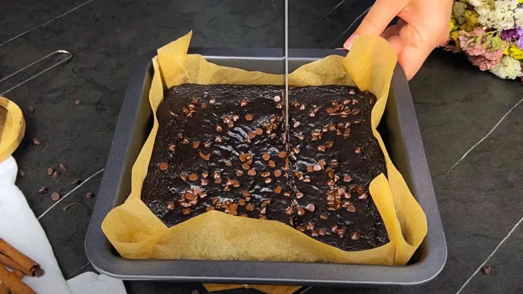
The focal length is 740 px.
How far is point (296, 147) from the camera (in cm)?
58.1
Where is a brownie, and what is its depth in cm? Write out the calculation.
Position in the image: (268, 160)
Opposite edges: (156, 143), (384, 172)
Size in the image = √((384 - 156)² + (172 - 143)²) = 230 px
Real size ≈ 17.8 cm
Distance = focal length × real size / size in the image = 740 × 17.8 / 230 = 57.3 cm
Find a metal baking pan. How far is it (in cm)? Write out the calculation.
Position in the image: (260, 270)
Opposite edges: (101, 184), (435, 200)
Size in the image = √((435 - 101)² + (200 - 184)²) = 334 px
Real size ≈ 23.6 cm
Distance = focal length × real size / size in the image = 740 × 23.6 / 334 = 52.3 cm
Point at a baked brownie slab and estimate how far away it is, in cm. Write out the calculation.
Position in the image: (334, 166)
Opposite edges: (324, 87), (349, 250)
Size in the image = √((349 - 324)² + (250 - 87)²) = 165 px
Real size ≈ 12.6 cm
Distance = focal length × real size / size in the image = 740 × 12.6 / 165 = 56.5 cm
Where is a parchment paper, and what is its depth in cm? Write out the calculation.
Position in the image: (248, 231)
Opposite edges: (102, 223), (384, 147)
Size in the image = √((384 - 102)² + (223 - 147)²) = 292 px
Real size ≈ 20.1 cm
Distance = focal length × real size / size in the image = 740 × 20.1 / 292 = 50.9 cm
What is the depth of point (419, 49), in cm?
64.1
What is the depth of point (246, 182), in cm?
55.8
